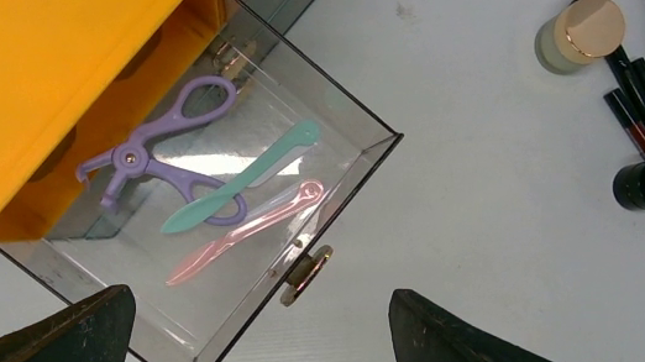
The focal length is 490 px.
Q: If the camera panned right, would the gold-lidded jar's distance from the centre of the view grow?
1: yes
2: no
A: 2
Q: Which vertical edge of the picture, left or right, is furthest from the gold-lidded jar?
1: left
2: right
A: 1
